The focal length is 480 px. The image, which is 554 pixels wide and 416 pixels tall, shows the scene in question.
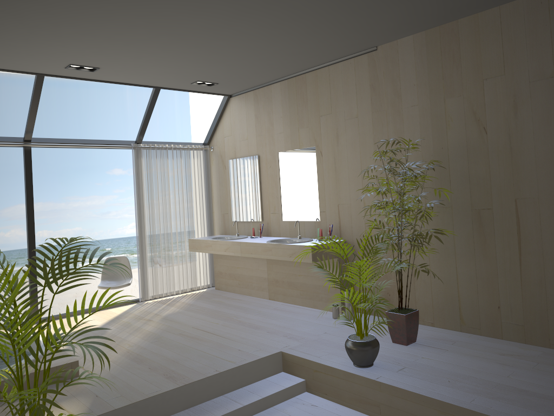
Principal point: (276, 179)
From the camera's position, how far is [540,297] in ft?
12.3

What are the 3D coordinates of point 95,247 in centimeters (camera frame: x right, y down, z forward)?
(-595, 223, 1570)

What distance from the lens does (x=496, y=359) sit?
11.7ft

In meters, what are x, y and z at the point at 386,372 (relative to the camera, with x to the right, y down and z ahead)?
(0.78, 1.38, 3.43)

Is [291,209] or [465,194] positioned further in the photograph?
[291,209]

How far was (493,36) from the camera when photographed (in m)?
3.98

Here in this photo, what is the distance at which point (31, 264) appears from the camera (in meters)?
5.54

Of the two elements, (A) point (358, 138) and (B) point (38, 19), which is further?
(A) point (358, 138)

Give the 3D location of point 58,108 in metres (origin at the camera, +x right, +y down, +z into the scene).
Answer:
(-7.04, -2.29, 15.41)

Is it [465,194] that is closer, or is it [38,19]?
[38,19]

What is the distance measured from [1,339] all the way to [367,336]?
249 cm

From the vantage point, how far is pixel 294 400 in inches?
144

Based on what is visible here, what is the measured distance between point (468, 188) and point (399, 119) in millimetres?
956

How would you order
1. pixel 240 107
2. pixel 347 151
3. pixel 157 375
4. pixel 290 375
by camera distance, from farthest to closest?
pixel 240 107 > pixel 347 151 > pixel 290 375 > pixel 157 375

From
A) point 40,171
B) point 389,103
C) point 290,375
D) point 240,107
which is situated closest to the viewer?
point 290,375

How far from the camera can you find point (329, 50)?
4908 mm

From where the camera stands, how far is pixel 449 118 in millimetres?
4294

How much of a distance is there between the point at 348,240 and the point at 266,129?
6.13 ft

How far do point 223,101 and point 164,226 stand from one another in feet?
6.36

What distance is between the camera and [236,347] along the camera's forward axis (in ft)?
13.8

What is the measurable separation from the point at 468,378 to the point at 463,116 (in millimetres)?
2158

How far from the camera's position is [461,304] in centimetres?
425

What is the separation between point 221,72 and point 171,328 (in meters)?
2.86
